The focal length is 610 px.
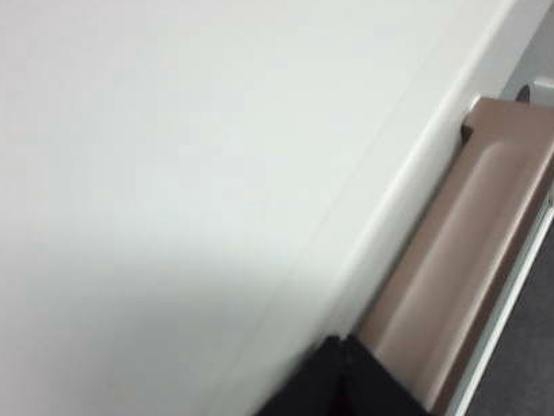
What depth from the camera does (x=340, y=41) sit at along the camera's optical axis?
0.579ft

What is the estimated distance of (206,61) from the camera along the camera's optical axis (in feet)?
0.62

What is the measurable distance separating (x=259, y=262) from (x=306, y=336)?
23 millimetres

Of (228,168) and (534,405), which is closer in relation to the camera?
(228,168)

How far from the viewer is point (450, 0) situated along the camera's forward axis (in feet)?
0.57

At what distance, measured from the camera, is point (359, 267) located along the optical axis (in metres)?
0.14

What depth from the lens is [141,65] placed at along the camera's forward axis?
19.6 cm

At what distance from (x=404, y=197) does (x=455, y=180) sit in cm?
1.8

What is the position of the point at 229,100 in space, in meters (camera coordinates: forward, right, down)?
(0.176, -0.013, -0.030)

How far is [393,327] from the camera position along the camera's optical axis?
0.447 ft

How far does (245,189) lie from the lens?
157 mm

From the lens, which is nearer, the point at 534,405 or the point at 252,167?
the point at 252,167

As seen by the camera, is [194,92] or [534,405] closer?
[194,92]

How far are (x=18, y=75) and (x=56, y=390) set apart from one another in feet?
0.38

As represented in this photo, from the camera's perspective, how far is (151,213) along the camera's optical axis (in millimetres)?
161

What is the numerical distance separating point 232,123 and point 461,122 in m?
0.06

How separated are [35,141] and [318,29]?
89 mm

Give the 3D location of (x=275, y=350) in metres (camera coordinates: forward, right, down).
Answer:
(0.129, 0.000, 0.030)

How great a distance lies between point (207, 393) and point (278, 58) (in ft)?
0.32

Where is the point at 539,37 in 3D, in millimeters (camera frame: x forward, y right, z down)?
(207, 90, -59)

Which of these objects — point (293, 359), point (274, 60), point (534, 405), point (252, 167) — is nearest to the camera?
point (293, 359)

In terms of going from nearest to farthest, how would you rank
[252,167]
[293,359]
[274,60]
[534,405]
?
[293,359], [252,167], [274,60], [534,405]

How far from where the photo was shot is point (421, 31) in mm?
170
